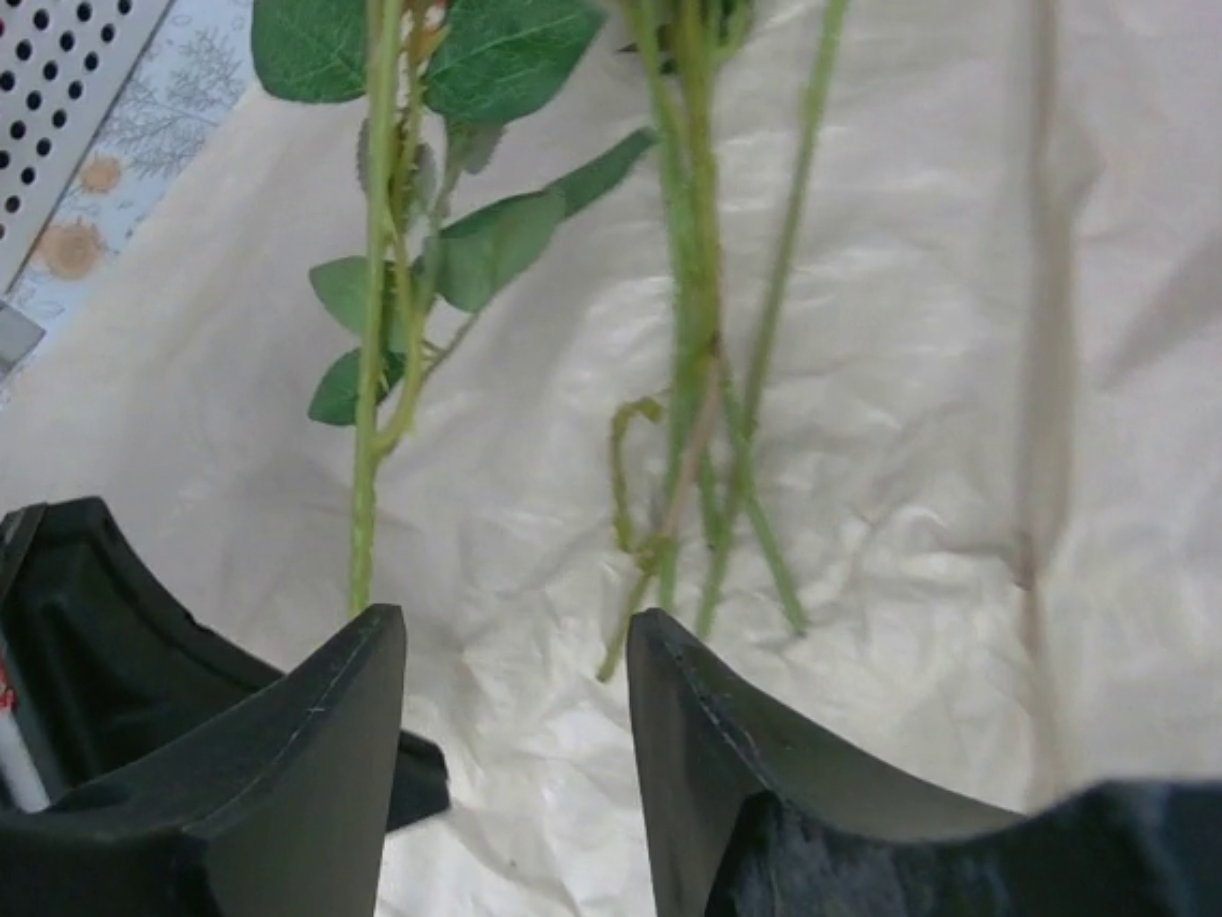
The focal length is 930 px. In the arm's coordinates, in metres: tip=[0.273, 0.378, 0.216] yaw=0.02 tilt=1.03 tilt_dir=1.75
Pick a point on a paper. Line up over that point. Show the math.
Paper: at (1089, 441)
Spot straight below the gripper: (663, 638)
Gap right in the image ≈ 0.129 m
Gap up in the image ≈ 0.054 m
Image right, in the arm's axes = (cos(yaw), sin(yaw)) = (cos(0.02), sin(0.02)) = (1.000, 0.020)
Image up, in the arm's axes = (-sin(yaw), cos(yaw)) = (-0.020, 1.000)
Move = gap right * image right + gap up * image up = 0.129 * (1.000, 0.020) + 0.054 * (-0.020, 1.000) = (0.128, 0.057) m
Target = tip + move = (0.273, 0.378) + (0.128, 0.057) = (0.401, 0.435) m
Distance to move = sqrt(0.128^2 + 0.057^2) = 0.140 m
Already lined up (within 0.02 m)? 0.140 >= 0.02, so no
